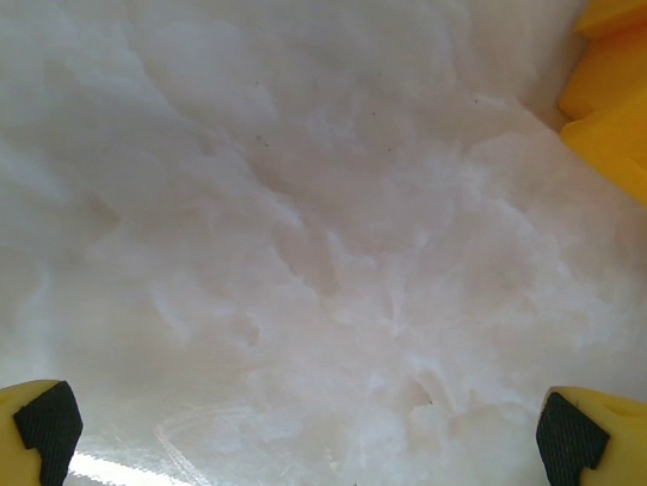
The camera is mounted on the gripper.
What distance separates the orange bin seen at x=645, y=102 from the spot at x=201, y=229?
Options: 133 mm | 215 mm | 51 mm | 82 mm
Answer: 133 mm
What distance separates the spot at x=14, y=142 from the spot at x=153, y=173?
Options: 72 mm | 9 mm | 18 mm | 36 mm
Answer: 36 mm
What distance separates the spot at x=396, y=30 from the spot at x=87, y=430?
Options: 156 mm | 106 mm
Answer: 156 mm
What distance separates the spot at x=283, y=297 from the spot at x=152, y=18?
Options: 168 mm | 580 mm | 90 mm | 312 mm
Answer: 90 mm
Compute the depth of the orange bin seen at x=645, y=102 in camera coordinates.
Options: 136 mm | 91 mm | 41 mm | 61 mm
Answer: 136 mm
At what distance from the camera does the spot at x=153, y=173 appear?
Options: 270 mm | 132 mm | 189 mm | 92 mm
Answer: 132 mm
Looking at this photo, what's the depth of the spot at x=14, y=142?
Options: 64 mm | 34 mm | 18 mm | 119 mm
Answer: 119 mm
